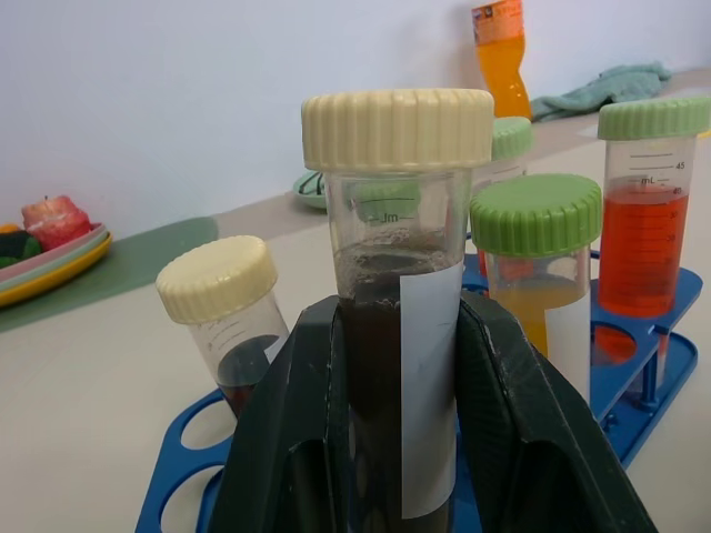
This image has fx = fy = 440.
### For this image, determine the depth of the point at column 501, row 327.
0.074 meters

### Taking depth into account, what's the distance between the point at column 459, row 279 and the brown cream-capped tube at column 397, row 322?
0.014 meters

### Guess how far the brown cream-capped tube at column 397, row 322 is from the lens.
0.075 meters

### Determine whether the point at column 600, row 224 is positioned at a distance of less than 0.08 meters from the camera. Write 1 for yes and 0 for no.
0

